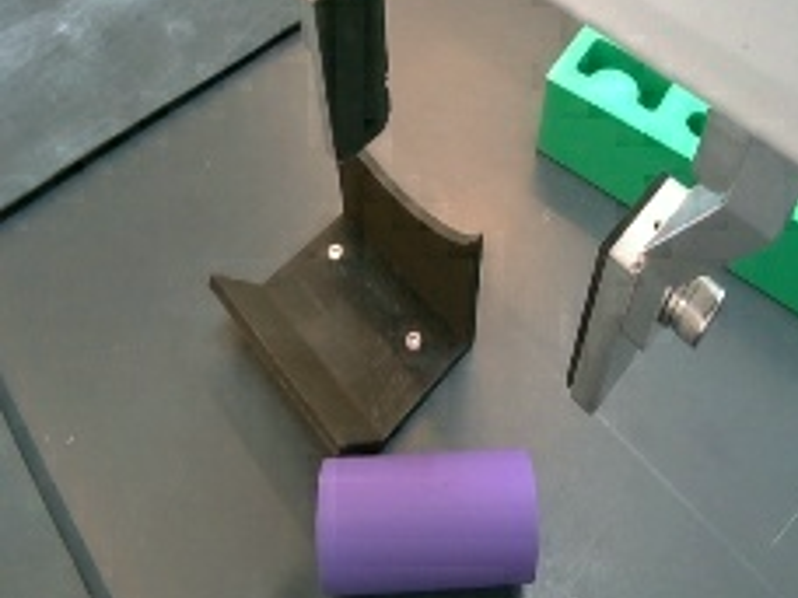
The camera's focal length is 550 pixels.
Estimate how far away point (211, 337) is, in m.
0.345
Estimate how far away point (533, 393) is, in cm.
32.9
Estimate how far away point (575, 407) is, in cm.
32.5
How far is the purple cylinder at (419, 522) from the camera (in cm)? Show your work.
True span ≈ 9.9 cm
Endpoints: (316, 528), (536, 516)
Apparent span = √((536 - 316)² + (528 - 516)²) = 220 px
Depth = focal length × true span / apparent span = 550 × 9.9 / 220 = 24.8 cm
